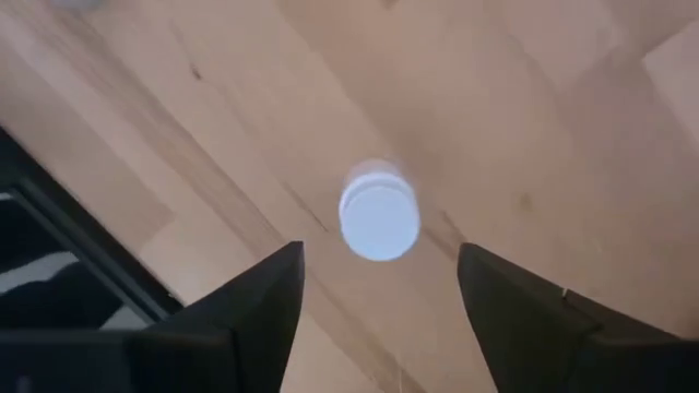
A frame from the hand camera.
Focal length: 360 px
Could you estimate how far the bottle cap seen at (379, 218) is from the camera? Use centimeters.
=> Around 16.0 centimeters
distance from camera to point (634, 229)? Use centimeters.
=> Around 21.2 centimeters
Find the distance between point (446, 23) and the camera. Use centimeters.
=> Around 20.1 centimeters
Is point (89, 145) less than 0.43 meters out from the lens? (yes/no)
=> Yes
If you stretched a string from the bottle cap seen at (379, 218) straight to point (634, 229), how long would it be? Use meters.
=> Around 0.168 meters
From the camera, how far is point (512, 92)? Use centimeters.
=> Around 20.4 centimeters
